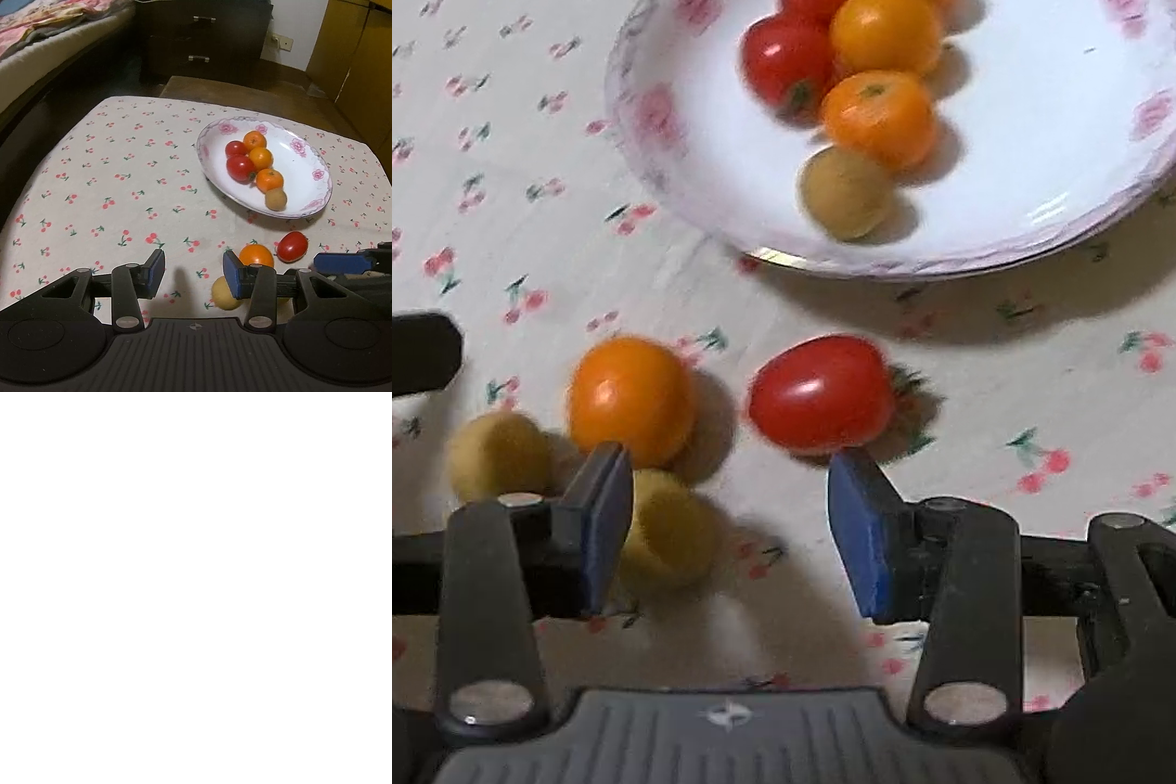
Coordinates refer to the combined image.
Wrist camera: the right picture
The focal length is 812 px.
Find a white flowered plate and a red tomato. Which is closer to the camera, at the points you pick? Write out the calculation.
White flowered plate: pixel (1068, 130), depth ≈ 23.3 cm
Red tomato: pixel (817, 394), depth ≈ 18.9 cm
Depths: 18.9 < 23.3
Closer to the camera: red tomato
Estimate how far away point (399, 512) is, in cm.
22.3
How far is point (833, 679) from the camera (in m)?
0.173
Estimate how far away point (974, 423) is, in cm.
19.9
